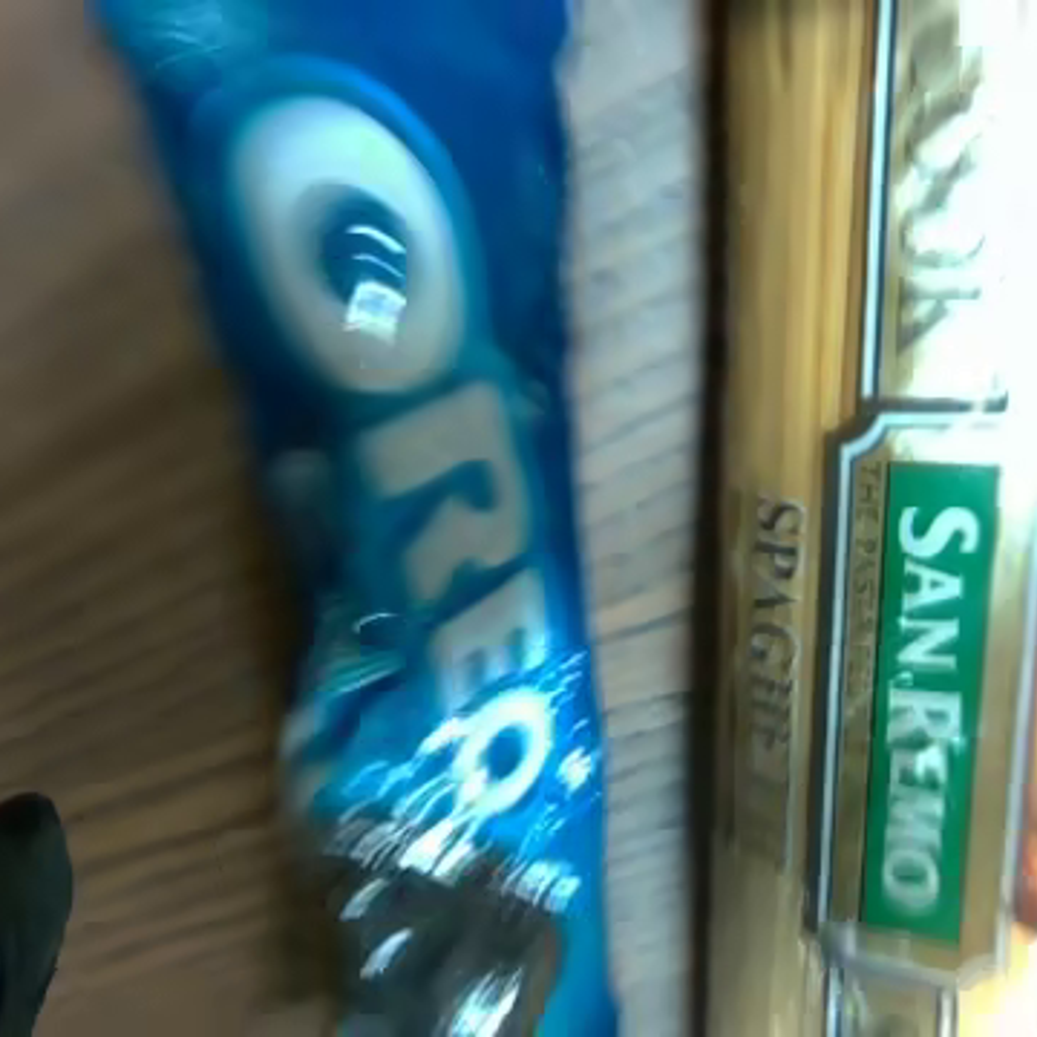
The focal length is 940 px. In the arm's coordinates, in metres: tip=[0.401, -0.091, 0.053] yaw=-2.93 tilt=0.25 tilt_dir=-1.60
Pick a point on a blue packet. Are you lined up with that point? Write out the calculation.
Blue packet: pixel (470, 897)
Spot straight below the gripper: (530, 753)
Error right in the image ≈ -0.008 m
Error up in the image ≈ -0.018 m
Image right, in the arm's axes = (cos(yaw), sin(yaw)) = (cos(-2.93), sin(-2.93)) = (-0.978, -0.210)
Image up, in the arm's axes = (-sin(yaw), cos(yaw)) = (0.210, -0.978)
Move = error right * image right + error up * image up = -0.008 * (-0.978, -0.210) + (-0.018) * (0.210, -0.978) = (0.004, 0.019) m
New position = tip + move = (0.401, -0.091) + (0.004, 0.019) = (0.405, -0.072) m
Length of the move = sqrt(0.004^2 + 0.019^2) = 0.019 m
Lined up (within 0.02 m)? 0.019 < 0.02, so yes
